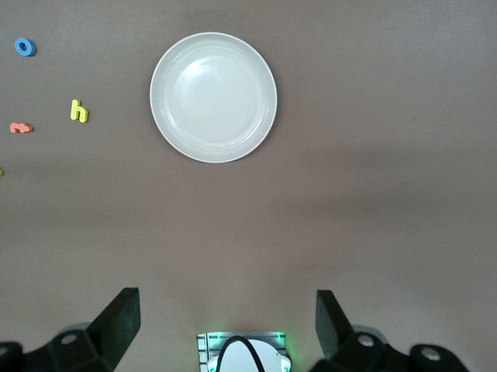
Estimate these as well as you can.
Quick one: is the plate at pixel (214, 98) under 0.3 metres wide?
(a) No
(b) Yes
-> (b)
Quick one: depth of the plate at pixel (214, 98)?
(a) 0.49 metres
(b) 3.47 metres
(c) 1.80 metres
(d) 0.94 metres
-> (a)
